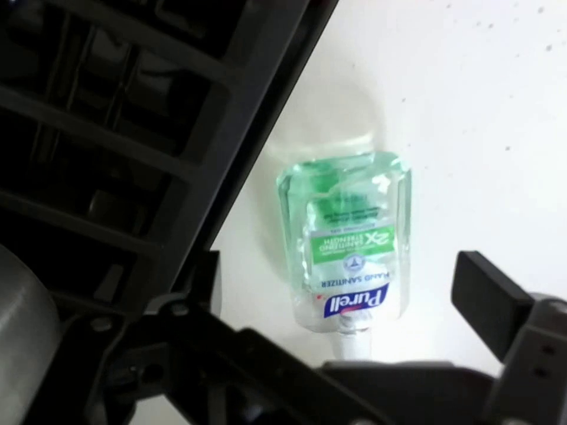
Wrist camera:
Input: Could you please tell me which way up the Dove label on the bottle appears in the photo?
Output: The label actually says Purell, not Dove, and it appears upside down.
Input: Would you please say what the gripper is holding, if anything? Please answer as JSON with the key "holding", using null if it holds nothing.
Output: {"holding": null}
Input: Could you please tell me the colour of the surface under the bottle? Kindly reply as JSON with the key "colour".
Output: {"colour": "white"}
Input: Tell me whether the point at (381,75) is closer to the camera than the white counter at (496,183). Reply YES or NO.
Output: YES
